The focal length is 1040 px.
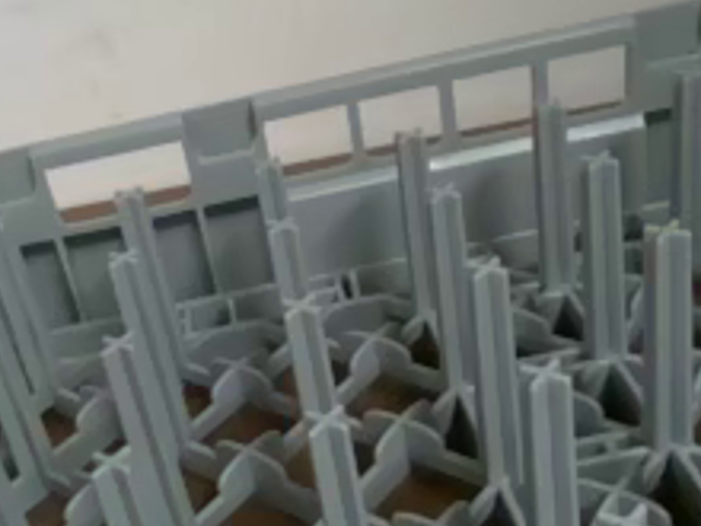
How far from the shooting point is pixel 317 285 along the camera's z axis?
0.458 m

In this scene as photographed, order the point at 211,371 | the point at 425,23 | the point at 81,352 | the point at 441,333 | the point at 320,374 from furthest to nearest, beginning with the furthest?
1. the point at 425,23
2. the point at 81,352
3. the point at 211,371
4. the point at 441,333
5. the point at 320,374

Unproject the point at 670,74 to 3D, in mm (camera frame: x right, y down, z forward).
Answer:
(131, -78, 451)

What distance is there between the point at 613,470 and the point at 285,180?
0.594ft

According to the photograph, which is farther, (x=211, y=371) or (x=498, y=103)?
(x=498, y=103)

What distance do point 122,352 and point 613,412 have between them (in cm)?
17.7

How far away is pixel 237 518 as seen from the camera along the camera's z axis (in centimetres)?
34.4

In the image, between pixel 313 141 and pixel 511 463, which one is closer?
pixel 511 463

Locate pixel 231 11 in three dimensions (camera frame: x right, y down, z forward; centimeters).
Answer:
(-6.8, -14.0, 57.6)

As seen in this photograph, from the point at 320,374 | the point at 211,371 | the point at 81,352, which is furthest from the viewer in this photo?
the point at 81,352

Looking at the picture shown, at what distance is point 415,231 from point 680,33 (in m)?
0.138

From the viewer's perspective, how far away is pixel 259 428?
0.387 m

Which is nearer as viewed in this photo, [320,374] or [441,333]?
[320,374]

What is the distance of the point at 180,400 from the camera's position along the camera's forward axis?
38.9cm

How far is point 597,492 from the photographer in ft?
1.030

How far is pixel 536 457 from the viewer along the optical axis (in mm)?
262

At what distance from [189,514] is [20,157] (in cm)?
18.1

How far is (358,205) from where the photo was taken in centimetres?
45.1

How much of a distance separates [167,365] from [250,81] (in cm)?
24.9

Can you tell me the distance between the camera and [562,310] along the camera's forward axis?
0.423 m

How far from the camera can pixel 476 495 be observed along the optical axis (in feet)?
1.115

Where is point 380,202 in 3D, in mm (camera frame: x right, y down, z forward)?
(12, -26, 452)

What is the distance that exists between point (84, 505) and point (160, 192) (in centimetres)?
16.1
